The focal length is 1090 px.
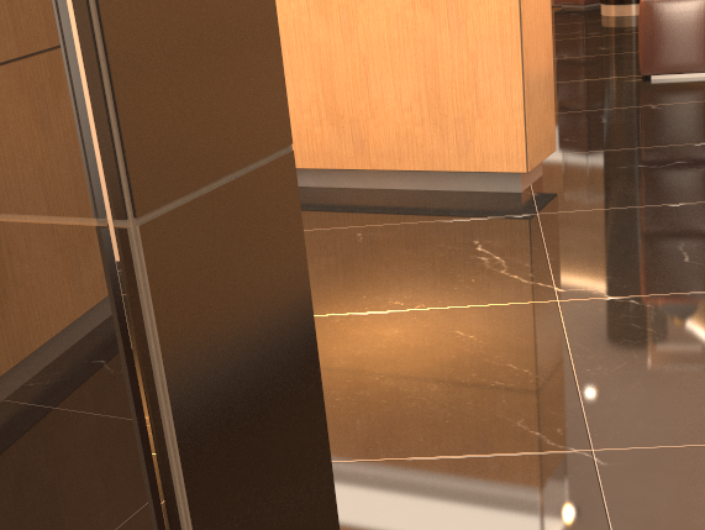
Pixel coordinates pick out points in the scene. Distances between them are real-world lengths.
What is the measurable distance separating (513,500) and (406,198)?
8.63 ft

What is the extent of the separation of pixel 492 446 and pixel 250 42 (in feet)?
4.63

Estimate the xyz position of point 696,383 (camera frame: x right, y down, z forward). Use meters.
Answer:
(0.90, 0.31, 2.86)

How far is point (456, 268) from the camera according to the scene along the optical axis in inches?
154

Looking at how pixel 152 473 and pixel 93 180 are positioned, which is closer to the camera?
pixel 93 180

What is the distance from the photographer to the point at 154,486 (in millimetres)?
1447

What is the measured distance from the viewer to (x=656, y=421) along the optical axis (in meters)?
2.68

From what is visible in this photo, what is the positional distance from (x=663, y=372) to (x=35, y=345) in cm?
213

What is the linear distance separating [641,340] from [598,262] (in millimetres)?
711

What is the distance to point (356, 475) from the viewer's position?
2579 millimetres

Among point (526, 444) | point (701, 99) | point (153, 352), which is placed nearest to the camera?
point (153, 352)

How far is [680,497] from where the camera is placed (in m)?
2.34

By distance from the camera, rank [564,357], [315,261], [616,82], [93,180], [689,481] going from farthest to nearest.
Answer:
[616,82] > [315,261] > [564,357] > [689,481] > [93,180]

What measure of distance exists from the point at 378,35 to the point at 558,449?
8.69 feet

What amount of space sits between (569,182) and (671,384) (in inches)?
83.6

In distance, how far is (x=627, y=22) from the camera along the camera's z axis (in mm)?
9678

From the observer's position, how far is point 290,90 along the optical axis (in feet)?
16.7

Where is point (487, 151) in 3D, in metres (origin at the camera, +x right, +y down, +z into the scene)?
(0.58, -0.49, 4.74)

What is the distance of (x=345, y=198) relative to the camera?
500cm

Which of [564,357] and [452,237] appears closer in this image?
[564,357]

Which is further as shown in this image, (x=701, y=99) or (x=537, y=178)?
(x=701, y=99)

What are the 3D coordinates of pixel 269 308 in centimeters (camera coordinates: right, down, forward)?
(-12, 7, 164)

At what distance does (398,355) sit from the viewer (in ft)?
10.6
